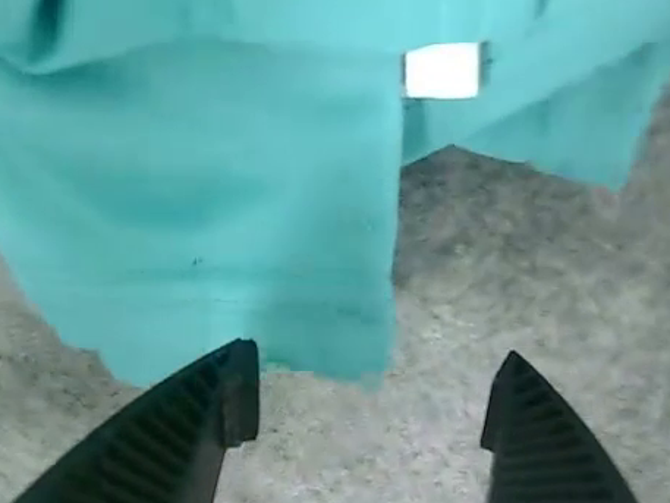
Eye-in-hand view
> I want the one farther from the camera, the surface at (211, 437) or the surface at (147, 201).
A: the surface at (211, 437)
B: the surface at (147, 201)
B
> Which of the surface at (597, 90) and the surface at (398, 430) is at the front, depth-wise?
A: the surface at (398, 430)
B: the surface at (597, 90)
B
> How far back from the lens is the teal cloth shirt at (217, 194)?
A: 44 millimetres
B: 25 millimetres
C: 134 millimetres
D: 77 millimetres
C
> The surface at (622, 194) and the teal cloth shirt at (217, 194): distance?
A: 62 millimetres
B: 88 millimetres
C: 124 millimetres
B
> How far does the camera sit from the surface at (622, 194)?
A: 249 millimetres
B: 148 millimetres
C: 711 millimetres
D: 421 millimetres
B
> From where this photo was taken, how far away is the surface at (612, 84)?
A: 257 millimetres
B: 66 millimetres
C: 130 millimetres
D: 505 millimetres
C
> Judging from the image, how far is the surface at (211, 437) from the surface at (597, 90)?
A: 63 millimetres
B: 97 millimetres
B
